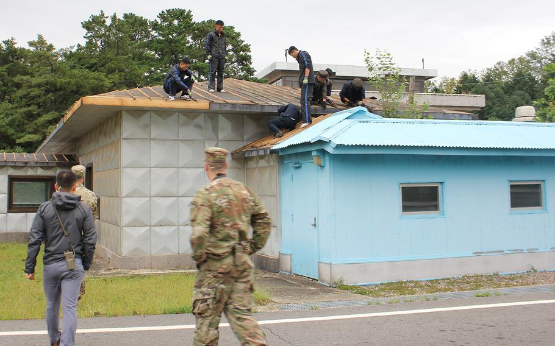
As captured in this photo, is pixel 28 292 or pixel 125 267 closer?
pixel 28 292

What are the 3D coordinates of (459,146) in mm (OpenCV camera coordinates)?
(3313, -483, 10281)

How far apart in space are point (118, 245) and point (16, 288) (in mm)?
3069

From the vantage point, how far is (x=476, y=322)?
6762 mm

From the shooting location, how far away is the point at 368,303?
817cm

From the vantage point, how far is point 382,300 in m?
8.40

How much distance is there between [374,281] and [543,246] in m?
3.90

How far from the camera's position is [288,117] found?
12250 mm

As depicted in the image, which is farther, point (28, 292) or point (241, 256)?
point (28, 292)

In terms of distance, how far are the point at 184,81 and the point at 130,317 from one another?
6.97m

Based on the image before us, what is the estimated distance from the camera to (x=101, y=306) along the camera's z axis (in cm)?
793

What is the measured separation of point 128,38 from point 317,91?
38.3 m

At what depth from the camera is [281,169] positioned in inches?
463

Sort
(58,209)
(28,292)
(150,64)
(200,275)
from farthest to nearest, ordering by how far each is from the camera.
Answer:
(150,64) > (28,292) > (58,209) > (200,275)

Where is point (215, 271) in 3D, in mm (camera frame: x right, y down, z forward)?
(-509, 815, 4648)

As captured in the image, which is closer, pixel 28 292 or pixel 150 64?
pixel 28 292

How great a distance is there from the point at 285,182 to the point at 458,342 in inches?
240

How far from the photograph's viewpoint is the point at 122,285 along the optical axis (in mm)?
9820

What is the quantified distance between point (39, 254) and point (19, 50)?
34713 millimetres

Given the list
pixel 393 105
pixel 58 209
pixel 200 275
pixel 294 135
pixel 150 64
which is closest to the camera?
pixel 200 275

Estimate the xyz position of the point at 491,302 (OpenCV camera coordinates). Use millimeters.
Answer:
(3012, 1826, 7961)

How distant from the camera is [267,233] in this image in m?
4.96

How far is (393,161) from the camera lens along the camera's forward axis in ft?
33.9
